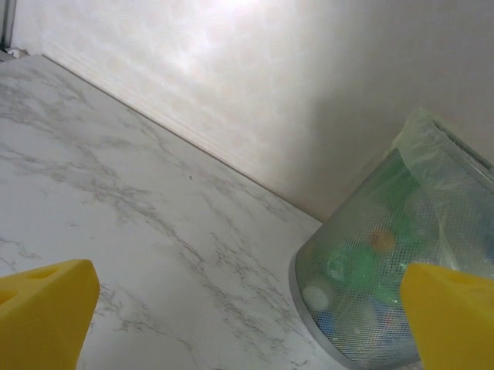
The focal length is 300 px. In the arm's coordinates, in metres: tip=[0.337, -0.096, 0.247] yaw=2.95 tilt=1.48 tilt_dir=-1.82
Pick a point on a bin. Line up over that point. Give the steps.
Bin: pixel (386, 262)
Spot straight below the gripper: below the picture
Offset right in the picture ~ 0.227 m
Offset up in the picture ~ 0.162 m
Picture right, in the arm's axes = (cos(yaw), sin(yaw)) = (cos(2.95), sin(2.95)) = (-0.982, 0.190)
Picture up, in the arm's axes = (-sin(yaw), cos(yaw)) = (-0.190, -0.982)
Move = offset right * picture right + offset up * picture up = 0.227 * (-0.982, 0.190) + 0.162 * (-0.190, -0.982) = (-0.254, -0.116) m
Goal = tip + move = (0.337, -0.096) + (-0.254, -0.116) = (0.083, -0.212) m
Length of the move = sqrt((-0.254)**2 + (-0.116)**2) = 0.279 m
Lined up to begin with (within 0.02 m)? 0.279 >= 0.02, so no
